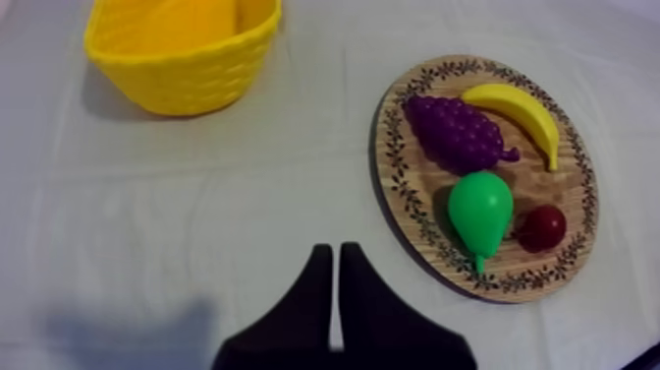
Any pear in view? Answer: yes
